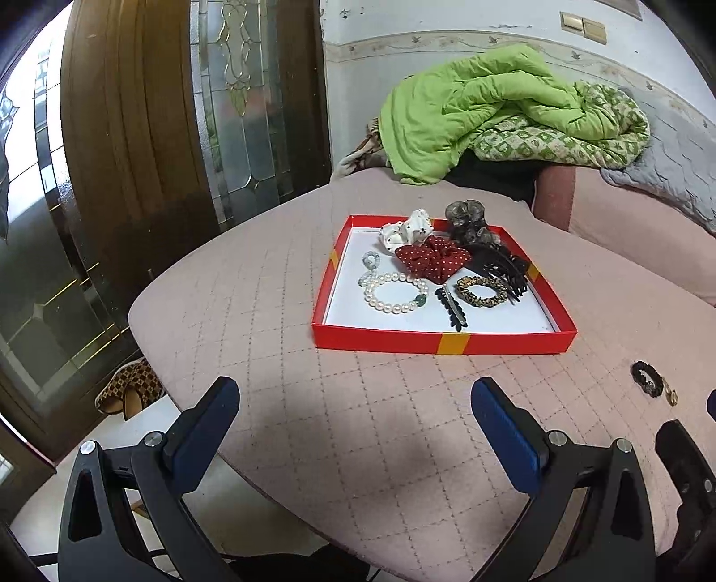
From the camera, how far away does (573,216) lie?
51.5cm

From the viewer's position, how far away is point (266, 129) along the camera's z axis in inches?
32.74

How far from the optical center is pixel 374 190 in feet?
2.117

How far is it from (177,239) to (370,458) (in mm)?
842

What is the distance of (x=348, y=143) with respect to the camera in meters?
1.134

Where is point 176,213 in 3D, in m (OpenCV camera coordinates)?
(-0.548, -0.265, 0.681)

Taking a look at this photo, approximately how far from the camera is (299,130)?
3.098 feet

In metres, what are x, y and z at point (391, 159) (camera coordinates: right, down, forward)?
(0.095, -0.385, 0.679)

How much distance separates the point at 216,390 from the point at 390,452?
0.455 ft

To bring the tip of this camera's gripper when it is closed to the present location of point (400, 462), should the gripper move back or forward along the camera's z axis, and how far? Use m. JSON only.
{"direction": "forward", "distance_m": 0.039}

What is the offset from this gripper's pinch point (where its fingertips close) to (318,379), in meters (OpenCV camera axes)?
(-0.032, 0.034, 0.099)

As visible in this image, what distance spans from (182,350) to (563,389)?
40.7 cm

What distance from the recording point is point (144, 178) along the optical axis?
546 millimetres

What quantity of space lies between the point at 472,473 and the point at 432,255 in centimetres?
22.7

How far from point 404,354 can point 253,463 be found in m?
0.161

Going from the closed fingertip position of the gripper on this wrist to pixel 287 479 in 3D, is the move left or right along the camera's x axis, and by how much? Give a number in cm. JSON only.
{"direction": "left", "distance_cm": 5.1}

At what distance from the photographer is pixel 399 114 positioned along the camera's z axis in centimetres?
66.6

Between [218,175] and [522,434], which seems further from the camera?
[218,175]

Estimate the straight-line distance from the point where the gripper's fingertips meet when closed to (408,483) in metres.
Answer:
0.102

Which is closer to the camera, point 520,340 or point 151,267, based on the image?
point 520,340

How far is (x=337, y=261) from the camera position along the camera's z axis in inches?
13.80

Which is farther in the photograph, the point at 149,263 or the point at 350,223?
the point at 149,263

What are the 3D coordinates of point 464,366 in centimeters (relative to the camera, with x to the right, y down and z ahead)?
(9.8, 6.0, 23.2)

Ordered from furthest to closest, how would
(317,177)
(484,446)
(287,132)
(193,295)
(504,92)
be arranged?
1. (317,177)
2. (287,132)
3. (504,92)
4. (193,295)
5. (484,446)

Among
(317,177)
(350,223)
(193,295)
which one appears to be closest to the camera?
(193,295)

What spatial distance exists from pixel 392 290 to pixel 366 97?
3.478 ft

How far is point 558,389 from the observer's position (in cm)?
20.0
